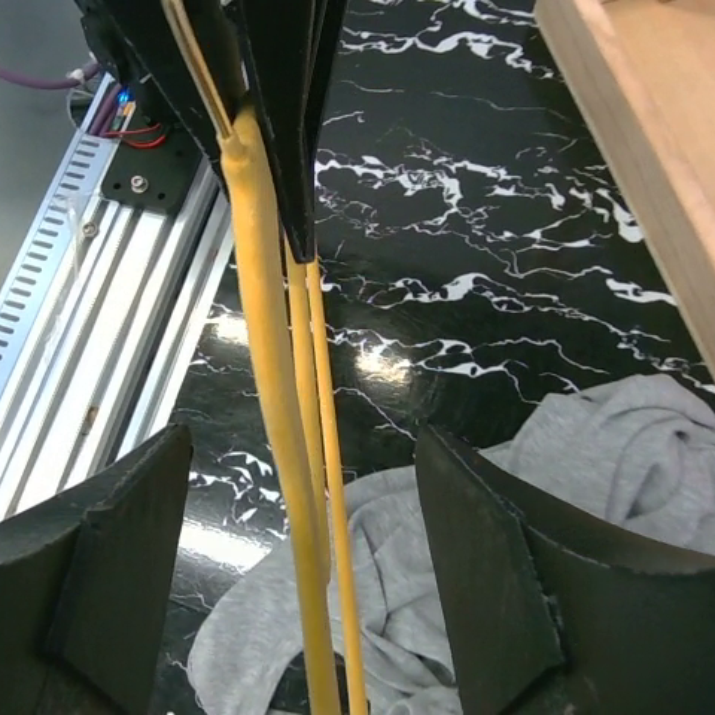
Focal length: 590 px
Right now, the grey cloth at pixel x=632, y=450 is 22.9cm from the gripper tips.
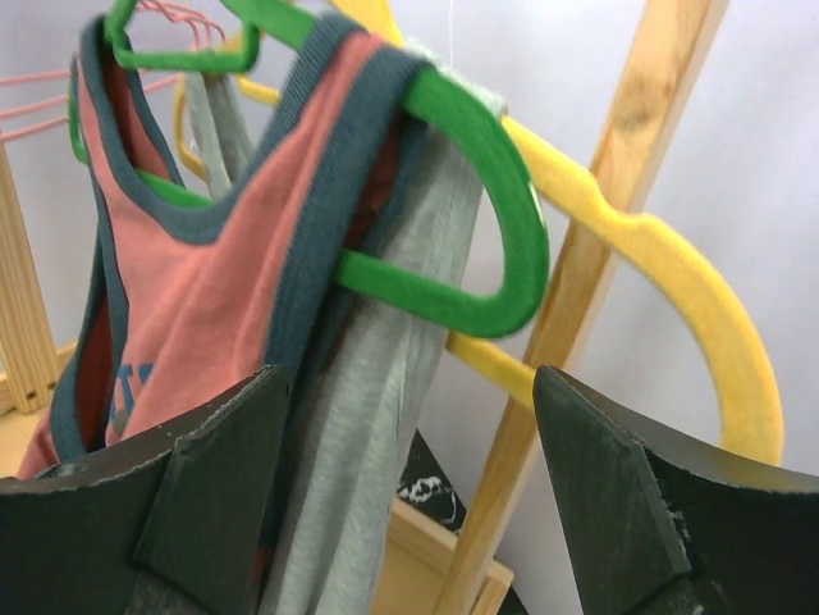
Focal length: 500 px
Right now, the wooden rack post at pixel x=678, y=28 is 12.1cm from the gripper tips.
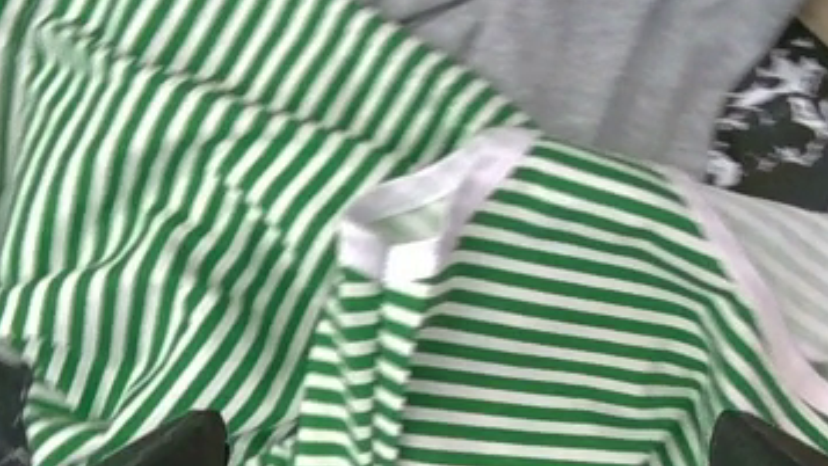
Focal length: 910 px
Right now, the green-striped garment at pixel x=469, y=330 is 16.3cm from the gripper tips.
